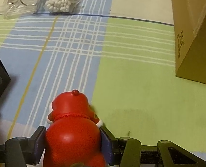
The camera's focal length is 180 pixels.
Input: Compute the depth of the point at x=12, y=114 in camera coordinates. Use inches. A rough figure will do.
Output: 7 inches.
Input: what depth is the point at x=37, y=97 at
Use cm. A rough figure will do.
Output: 19 centimetres.
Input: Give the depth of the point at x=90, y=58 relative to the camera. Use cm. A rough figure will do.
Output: 22 centimetres.
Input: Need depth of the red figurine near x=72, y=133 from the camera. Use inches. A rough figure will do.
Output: 4 inches.
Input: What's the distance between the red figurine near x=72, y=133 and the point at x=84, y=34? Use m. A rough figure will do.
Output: 0.16 metres.
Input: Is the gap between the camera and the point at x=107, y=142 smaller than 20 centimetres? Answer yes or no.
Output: Yes.
